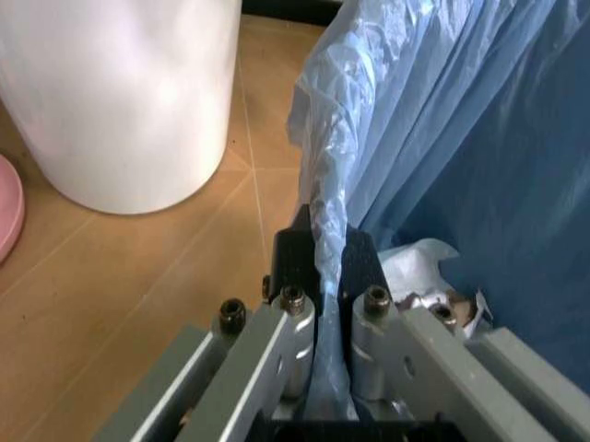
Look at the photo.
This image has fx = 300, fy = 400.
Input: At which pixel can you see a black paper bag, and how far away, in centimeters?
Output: This image doesn't seem to have a black paper bag in it.
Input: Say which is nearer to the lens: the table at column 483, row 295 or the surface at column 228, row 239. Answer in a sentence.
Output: I don't see any table in this image.
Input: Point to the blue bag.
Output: column 327, row 229
